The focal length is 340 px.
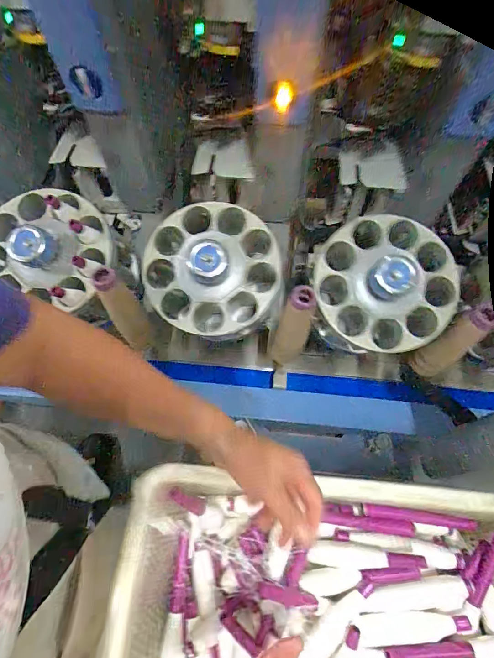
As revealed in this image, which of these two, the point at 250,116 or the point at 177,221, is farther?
the point at 177,221

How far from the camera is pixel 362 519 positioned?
1.949ft

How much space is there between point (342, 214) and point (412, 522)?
0.662 metres

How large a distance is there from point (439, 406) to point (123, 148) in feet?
3.437

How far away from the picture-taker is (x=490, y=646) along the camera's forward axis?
1.665ft

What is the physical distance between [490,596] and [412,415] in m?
0.510

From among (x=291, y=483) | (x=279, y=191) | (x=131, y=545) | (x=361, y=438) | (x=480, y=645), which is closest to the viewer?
(x=291, y=483)

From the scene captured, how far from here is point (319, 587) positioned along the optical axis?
54.7cm

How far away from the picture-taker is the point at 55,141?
0.684 metres

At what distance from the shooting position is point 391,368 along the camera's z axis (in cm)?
108.8

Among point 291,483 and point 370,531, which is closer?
point 291,483

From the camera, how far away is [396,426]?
40.08 inches

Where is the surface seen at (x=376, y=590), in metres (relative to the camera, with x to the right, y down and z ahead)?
(0.204, 0.412, 0.532)

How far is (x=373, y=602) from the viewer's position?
20.68 inches

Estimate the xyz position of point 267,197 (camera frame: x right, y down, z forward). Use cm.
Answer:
(4.9, -31.2, 79.9)

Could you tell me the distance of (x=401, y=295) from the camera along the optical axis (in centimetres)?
56.2

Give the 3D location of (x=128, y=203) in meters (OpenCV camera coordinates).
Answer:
(-0.288, -0.305, 0.819)

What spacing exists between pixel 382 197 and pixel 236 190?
1.101 ft

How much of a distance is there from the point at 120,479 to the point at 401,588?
0.467m

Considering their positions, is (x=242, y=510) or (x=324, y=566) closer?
(x=324, y=566)

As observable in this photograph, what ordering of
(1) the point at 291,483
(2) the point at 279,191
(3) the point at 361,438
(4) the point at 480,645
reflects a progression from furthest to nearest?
(3) the point at 361,438 > (2) the point at 279,191 > (4) the point at 480,645 > (1) the point at 291,483

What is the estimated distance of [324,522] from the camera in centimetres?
60.8
